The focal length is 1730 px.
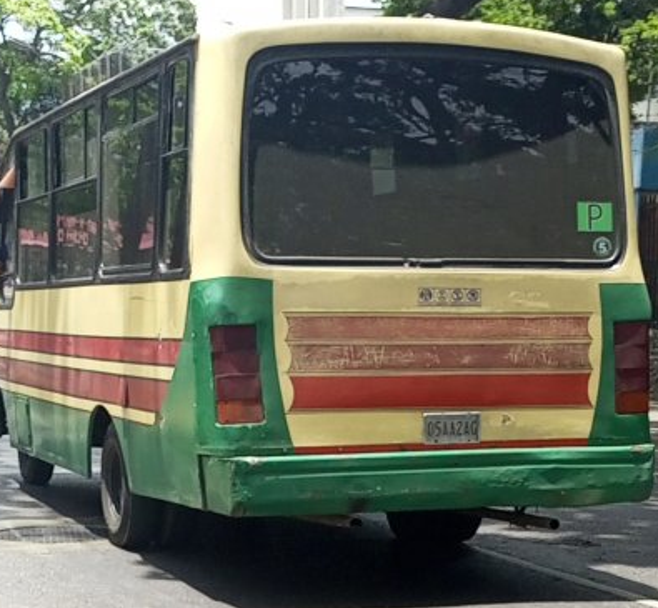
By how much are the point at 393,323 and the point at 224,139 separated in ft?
4.14

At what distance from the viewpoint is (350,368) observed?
867 cm

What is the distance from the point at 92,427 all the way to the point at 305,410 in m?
2.88

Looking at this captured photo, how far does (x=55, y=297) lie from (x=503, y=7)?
28643mm

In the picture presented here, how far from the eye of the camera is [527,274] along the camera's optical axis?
900cm

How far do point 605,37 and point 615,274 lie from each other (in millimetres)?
23852

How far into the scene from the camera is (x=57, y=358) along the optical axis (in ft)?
39.4

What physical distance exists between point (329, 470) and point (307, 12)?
148ft

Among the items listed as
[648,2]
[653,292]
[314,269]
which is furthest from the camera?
[648,2]

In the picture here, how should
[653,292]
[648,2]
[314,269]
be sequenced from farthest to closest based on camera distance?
1. [648,2]
2. [653,292]
3. [314,269]

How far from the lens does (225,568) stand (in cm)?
991

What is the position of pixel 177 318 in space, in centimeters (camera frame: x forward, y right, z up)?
(903, -79, -8)

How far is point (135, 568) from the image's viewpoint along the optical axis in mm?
9899

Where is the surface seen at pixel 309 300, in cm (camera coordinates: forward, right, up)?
(862, -10, 2)

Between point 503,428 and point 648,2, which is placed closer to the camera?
point 503,428

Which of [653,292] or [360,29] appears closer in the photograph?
[360,29]

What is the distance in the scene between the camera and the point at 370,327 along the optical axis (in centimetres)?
871

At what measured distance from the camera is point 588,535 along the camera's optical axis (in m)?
11.3

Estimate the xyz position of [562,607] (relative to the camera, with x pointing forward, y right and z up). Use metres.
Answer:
(8.65, 1.17, -1.52)

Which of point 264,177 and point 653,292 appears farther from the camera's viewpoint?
point 653,292

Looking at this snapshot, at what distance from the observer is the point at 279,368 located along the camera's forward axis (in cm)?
856

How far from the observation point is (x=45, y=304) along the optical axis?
12355 millimetres

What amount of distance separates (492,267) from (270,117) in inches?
54.7
